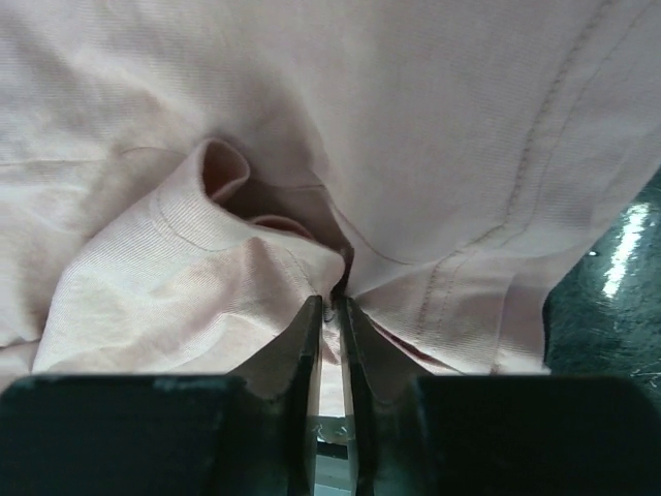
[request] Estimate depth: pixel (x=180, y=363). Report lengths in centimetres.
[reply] Roughly 19.8 centimetres.
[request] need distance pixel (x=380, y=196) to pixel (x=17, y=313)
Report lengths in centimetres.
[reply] Roughly 19.7 centimetres.
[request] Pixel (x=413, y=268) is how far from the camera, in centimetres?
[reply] Roughly 12.8 centimetres.
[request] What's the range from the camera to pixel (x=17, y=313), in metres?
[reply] Roughly 0.199 metres.
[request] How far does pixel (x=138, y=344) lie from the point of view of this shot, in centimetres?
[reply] Roughly 19.8 centimetres.
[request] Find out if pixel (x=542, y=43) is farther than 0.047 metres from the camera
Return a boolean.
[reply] True
